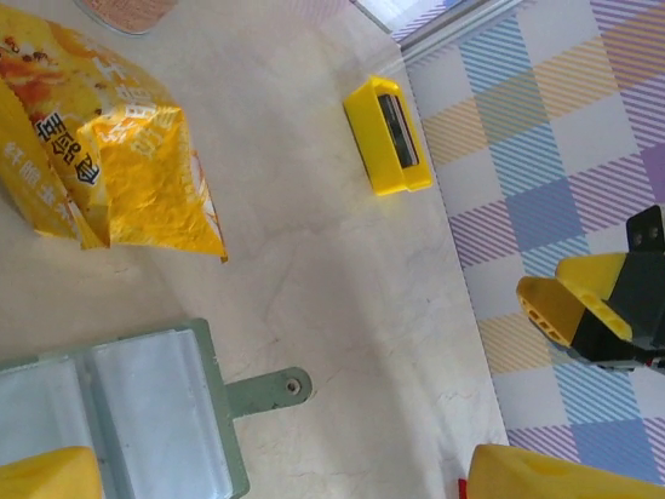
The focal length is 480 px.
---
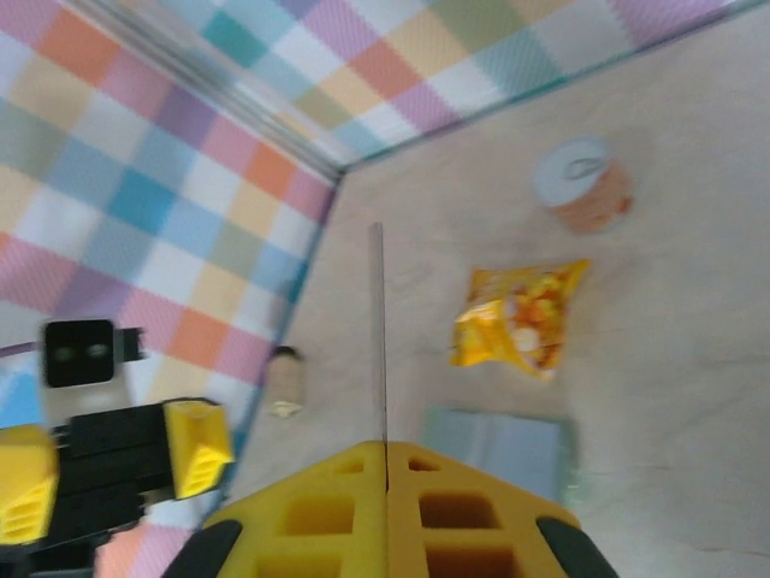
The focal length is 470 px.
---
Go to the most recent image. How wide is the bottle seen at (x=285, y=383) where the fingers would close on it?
6.6cm

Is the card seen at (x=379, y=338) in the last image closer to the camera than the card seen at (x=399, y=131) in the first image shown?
No

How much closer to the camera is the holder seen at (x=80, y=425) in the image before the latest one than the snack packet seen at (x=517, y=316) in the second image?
21.0cm

